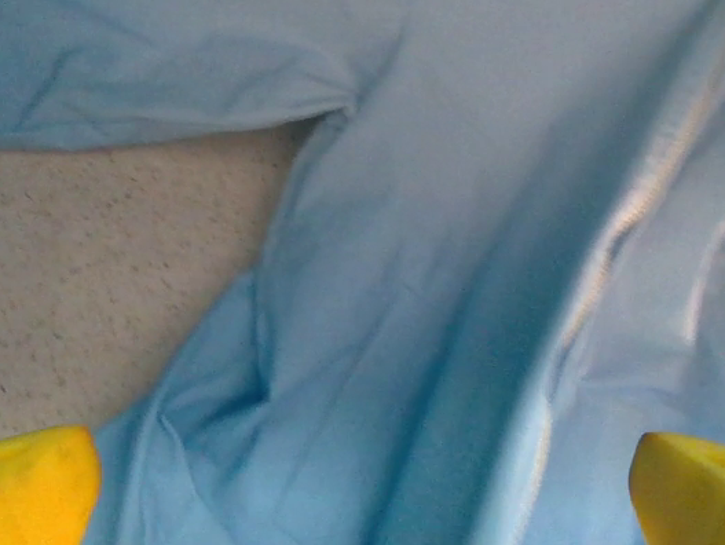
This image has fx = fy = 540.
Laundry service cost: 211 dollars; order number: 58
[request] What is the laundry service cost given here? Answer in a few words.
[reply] 211 dollars
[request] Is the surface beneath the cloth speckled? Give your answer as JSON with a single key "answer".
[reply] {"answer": "yes"}
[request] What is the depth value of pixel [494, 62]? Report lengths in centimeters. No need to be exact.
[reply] 37 centimetres
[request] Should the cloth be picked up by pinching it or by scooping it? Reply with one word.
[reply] Pinching
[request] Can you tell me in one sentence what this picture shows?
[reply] A rumpled light blue cloth item, apparently a garment, lies on a speckled beige surface, with two yellow gripper fingertips at the lower corners.
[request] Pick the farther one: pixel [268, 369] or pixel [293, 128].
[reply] pixel [293, 128]
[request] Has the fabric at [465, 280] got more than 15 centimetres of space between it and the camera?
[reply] yes
